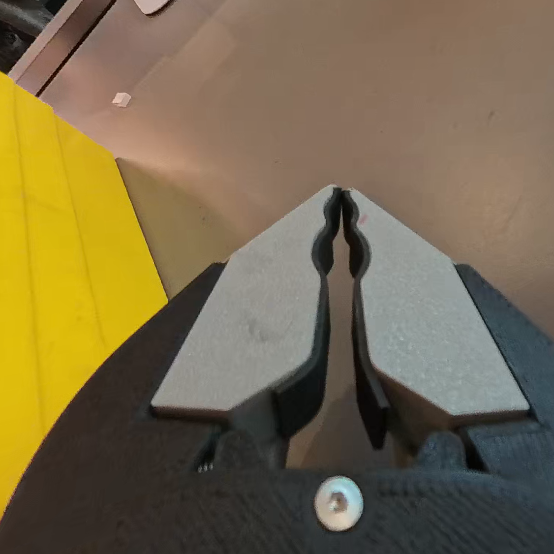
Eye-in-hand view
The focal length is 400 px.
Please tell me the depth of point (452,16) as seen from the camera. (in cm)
About 18 cm
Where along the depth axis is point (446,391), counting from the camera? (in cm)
About 7 cm
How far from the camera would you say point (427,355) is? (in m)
About 0.07 m
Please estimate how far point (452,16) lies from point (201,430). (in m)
About 0.22 m
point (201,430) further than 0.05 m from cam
Yes
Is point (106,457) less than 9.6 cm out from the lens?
Yes
